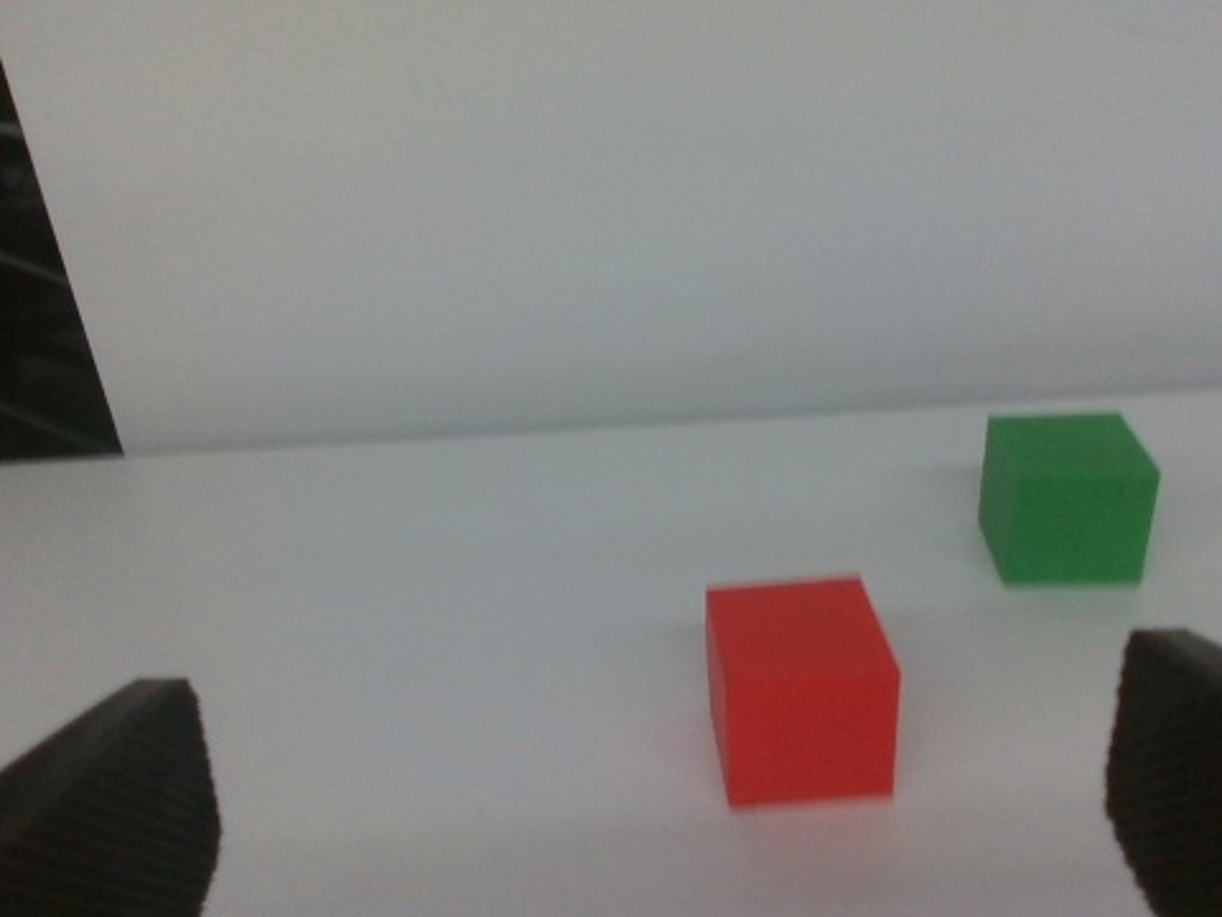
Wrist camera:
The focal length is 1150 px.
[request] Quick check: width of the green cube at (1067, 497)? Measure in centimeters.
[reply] 6.4 cm.
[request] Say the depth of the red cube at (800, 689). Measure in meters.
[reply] 0.333 m.
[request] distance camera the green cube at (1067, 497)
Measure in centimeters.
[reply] 43.1 cm.
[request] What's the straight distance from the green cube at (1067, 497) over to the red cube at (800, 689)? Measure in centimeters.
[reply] 16.0 cm.
